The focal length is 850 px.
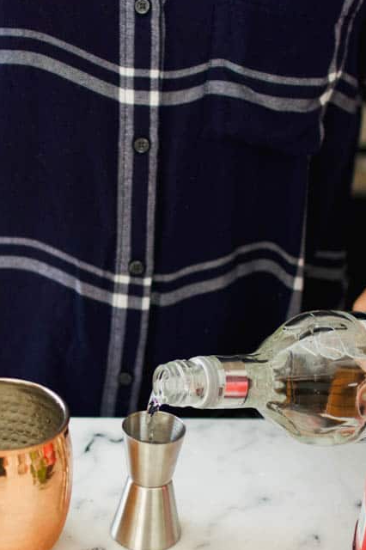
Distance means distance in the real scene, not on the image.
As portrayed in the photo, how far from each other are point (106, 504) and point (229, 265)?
1.36 feet

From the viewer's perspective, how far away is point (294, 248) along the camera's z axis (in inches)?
43.8

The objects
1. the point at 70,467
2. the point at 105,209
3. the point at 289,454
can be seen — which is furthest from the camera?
the point at 105,209

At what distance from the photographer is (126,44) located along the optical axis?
0.95 meters

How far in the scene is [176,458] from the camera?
706 millimetres

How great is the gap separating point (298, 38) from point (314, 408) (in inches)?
18.5

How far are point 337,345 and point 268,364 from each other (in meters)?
0.06

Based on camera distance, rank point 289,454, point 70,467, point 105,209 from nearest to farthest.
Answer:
point 70,467 → point 289,454 → point 105,209

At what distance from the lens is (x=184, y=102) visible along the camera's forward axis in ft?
3.27

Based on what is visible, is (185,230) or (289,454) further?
(185,230)

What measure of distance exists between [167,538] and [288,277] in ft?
1.61

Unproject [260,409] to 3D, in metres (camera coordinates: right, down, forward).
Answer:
(0.07, 0.12, 0.77)

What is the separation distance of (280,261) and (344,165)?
164 millimetres

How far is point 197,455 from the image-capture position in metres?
0.84

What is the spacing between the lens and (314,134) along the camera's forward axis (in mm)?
1059

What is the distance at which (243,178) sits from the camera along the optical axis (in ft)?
3.49

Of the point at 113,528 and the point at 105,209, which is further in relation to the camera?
the point at 105,209

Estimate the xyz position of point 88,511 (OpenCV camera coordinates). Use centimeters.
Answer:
(-8, 21, 75)

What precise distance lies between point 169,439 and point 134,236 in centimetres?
37

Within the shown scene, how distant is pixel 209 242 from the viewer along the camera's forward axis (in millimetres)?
1065

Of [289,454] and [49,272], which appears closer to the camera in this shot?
[289,454]

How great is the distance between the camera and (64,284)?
1035 mm

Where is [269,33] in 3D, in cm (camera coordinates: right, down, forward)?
(10, -28, 100)
